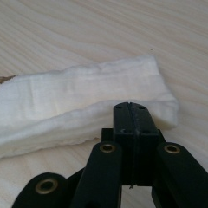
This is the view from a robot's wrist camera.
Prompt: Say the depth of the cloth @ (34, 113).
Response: About 108 mm from the camera.

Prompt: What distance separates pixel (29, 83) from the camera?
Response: 118 mm.

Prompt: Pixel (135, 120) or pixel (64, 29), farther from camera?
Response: Pixel (64, 29), by depth.

